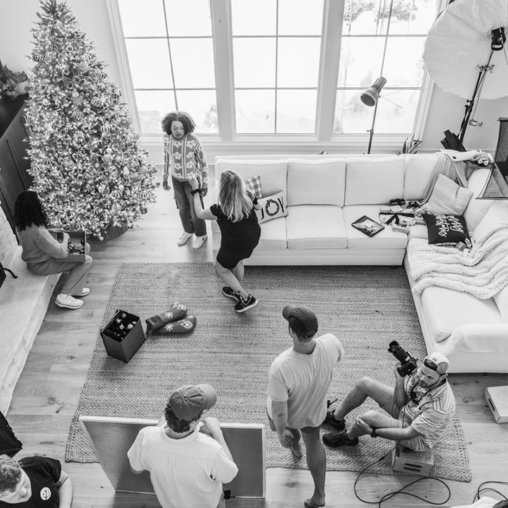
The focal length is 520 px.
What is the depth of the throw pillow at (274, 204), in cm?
475.4
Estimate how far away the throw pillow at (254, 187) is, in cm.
476.2
